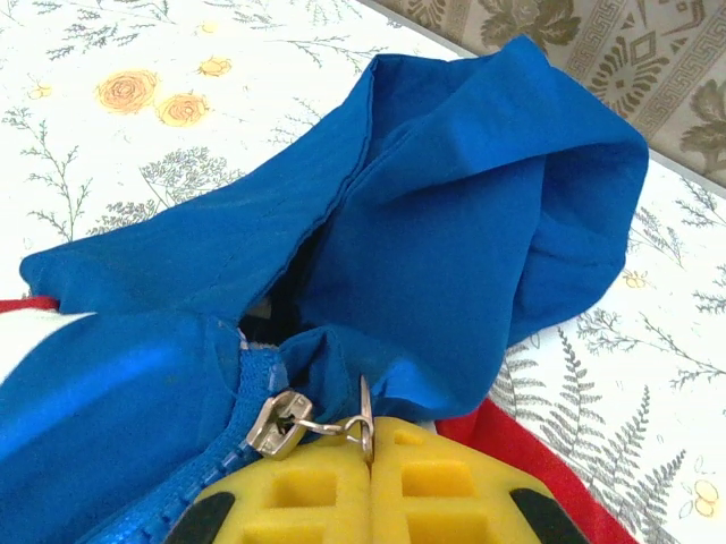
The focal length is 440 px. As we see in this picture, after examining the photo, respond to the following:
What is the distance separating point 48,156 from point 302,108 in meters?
0.146

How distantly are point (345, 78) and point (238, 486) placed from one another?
0.257 m

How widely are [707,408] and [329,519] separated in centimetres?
20.5

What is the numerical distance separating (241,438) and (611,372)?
17.8cm

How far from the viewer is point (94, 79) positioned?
0.273 metres

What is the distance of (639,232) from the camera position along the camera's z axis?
0.228m

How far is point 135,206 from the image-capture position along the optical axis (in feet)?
0.765

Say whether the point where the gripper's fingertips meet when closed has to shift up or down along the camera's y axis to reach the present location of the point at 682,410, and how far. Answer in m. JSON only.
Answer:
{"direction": "down", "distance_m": 0.025}

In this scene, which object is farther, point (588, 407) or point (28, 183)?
point (28, 183)

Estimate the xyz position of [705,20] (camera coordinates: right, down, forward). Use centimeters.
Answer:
(16.2, -12.0, 21.0)

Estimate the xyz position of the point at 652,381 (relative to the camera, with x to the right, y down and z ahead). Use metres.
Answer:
(0.128, 0.049, 0.196)

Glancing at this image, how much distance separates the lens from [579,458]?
18.2cm

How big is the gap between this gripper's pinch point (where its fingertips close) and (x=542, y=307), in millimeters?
121

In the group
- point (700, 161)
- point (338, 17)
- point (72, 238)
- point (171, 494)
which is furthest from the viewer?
point (338, 17)

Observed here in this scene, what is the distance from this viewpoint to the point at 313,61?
28.0cm

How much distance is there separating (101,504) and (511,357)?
0.543 feet

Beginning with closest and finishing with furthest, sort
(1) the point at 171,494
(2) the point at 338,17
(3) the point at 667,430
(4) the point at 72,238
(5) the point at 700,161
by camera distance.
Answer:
(1) the point at 171,494 → (3) the point at 667,430 → (4) the point at 72,238 → (5) the point at 700,161 → (2) the point at 338,17

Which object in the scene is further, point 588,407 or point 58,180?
point 58,180

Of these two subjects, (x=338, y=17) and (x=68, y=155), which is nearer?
(x=68, y=155)

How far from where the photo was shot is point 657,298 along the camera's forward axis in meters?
0.212

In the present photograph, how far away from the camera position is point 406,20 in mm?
301

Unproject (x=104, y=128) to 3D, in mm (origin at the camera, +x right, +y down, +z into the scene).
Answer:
(-153, -84, 256)

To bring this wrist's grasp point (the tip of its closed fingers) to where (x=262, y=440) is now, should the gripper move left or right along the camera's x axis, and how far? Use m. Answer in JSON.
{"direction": "left", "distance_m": 0.019}

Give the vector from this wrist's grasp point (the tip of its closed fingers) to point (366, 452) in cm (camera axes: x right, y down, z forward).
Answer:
(-0.1, -0.5, -1.9)

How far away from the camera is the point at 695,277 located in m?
0.217

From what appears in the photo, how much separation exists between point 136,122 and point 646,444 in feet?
1.011

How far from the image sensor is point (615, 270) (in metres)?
0.187
